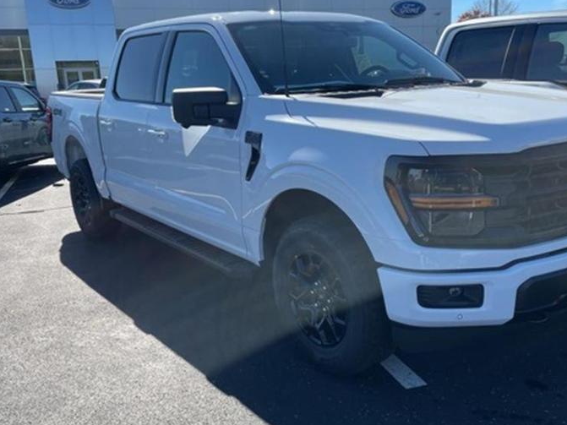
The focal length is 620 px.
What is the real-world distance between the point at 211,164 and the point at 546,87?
243 centimetres

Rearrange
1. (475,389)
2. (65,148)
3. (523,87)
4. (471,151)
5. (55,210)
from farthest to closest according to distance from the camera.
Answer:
(55,210) → (65,148) → (523,87) → (475,389) → (471,151)

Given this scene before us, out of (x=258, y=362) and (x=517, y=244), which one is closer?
(x=517, y=244)

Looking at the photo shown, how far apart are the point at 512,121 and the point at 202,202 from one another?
88.9 inches

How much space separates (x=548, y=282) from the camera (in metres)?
2.87

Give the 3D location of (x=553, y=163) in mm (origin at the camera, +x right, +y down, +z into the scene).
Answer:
(1283, -233, 2922)

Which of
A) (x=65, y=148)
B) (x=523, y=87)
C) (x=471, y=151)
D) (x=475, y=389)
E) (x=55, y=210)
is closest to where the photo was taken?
(x=471, y=151)

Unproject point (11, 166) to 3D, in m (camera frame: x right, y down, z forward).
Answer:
(-4.61, -0.79, 10.79)

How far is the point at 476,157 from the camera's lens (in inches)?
109

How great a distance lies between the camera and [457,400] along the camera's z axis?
129 inches

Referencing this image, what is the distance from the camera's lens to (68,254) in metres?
6.42

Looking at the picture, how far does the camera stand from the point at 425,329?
3.04 metres

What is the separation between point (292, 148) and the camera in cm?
343

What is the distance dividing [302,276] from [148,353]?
1.21 m

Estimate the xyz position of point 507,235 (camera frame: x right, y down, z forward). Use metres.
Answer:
(1.03, 0.11, 2.84)

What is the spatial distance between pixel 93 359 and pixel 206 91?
6.00 feet

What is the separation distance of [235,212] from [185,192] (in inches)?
28.0

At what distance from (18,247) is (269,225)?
4.05 meters

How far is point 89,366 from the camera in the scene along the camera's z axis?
154 inches

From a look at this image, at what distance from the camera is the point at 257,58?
4.02 meters

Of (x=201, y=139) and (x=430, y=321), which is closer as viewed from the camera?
(x=430, y=321)

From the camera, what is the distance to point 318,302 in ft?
11.5

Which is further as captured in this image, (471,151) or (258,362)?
(258,362)
